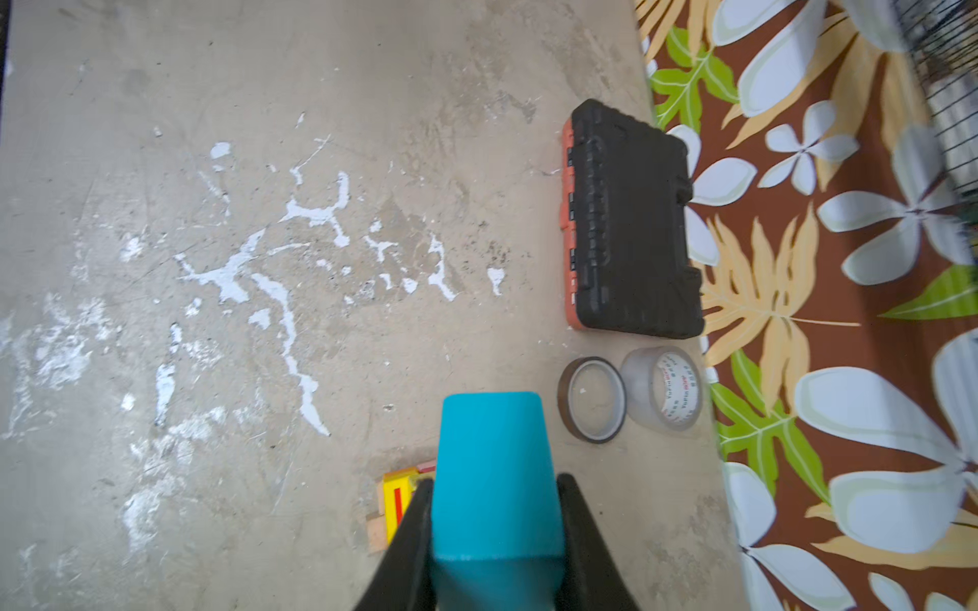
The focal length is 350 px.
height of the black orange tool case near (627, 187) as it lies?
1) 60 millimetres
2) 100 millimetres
1) 60 millimetres
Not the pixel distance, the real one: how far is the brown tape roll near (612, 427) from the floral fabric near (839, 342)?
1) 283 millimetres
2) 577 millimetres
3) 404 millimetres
1) 283 millimetres
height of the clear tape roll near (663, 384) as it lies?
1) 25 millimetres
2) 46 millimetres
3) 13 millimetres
2) 46 millimetres
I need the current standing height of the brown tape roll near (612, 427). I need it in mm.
16 millimetres
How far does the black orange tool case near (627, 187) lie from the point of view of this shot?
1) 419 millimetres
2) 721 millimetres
1) 419 millimetres
